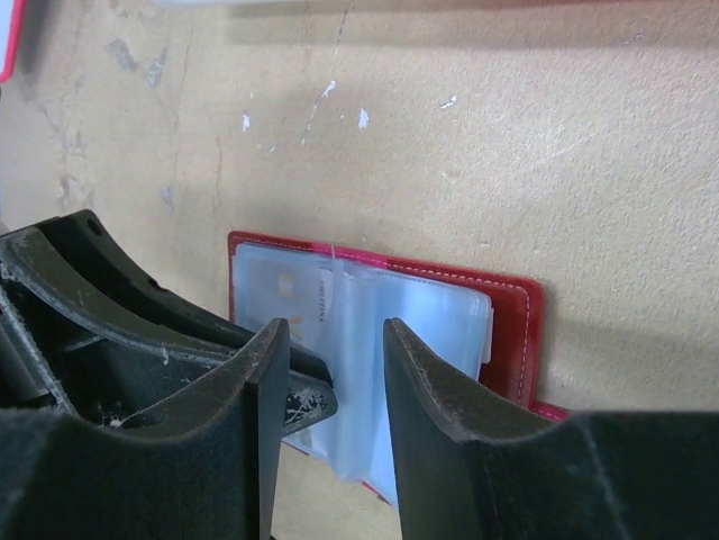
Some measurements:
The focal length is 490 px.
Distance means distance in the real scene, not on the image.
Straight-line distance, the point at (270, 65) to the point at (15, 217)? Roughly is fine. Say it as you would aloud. forty centimetres
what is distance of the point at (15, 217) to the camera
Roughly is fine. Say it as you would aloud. forty-seven centimetres
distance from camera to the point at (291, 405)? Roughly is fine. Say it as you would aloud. eighteen centimetres
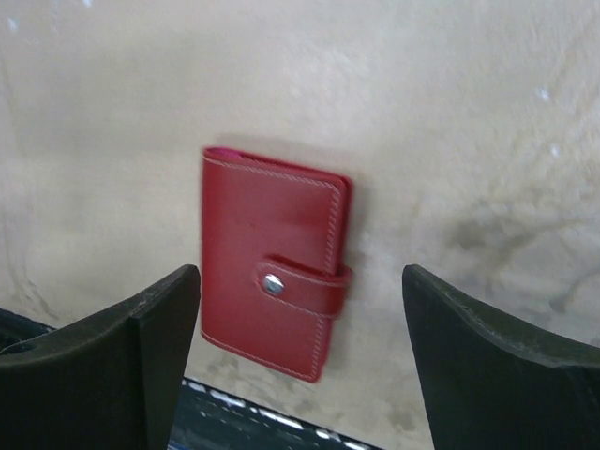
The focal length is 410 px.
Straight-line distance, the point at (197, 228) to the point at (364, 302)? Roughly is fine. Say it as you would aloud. ten centimetres
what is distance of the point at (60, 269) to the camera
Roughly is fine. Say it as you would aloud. thirty-one centimetres
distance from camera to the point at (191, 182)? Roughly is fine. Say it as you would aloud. twenty-two centimetres
